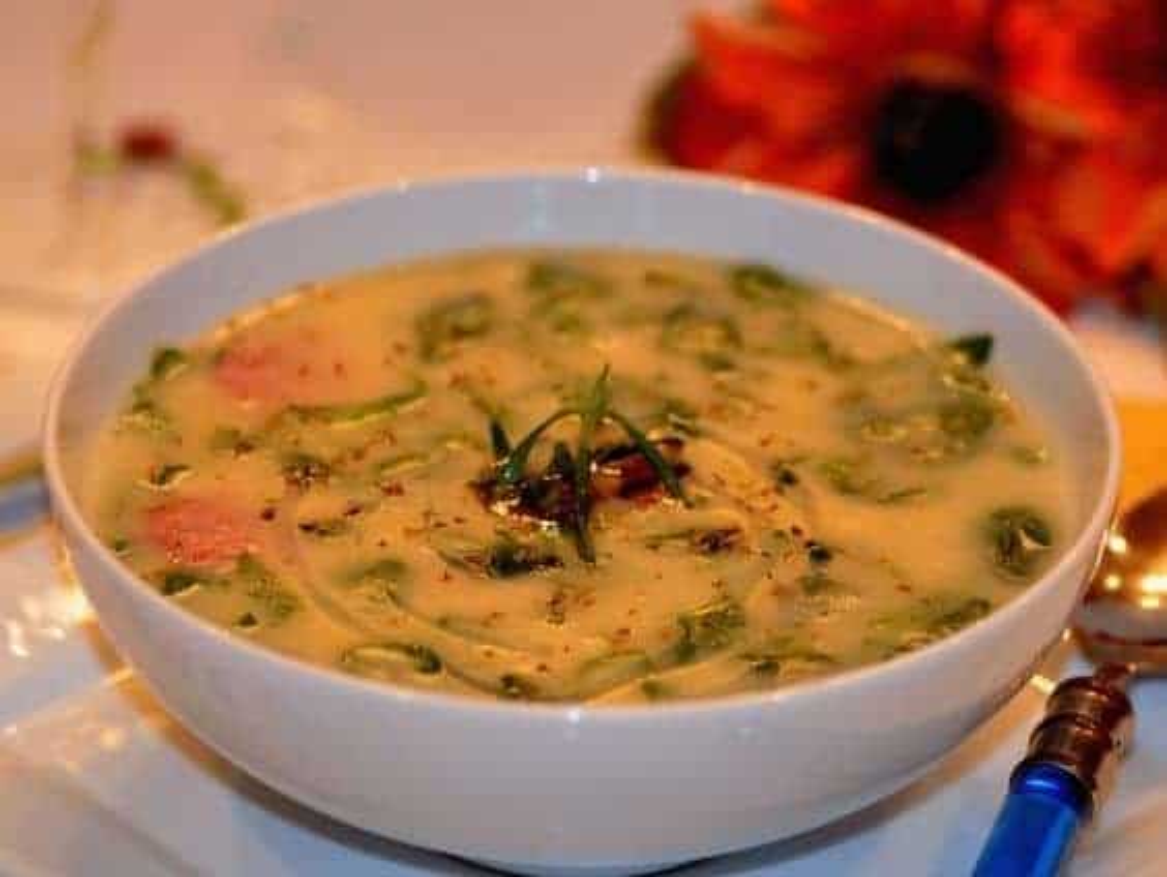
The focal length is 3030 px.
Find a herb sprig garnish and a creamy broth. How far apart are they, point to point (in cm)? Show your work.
Herb sprig garnish: at (578, 460), depth ≈ 44.8 cm
Creamy broth: at (601, 507), depth ≈ 45.1 cm
Difference across the image ≈ 0.8 cm
Depth difference = 45.1 − 44.8 = 0.3 cm
Total distance = √(difference across the image² + depth difference²) = √(0.8² + 0.3²) = 0.9 cm
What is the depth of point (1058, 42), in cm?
65.6
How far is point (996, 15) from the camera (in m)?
0.66
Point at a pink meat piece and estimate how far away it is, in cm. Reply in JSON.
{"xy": [199, 532], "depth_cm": 44.5}
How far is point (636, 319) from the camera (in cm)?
52.0
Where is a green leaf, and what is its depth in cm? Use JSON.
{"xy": [361, 408], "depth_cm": 48.2}
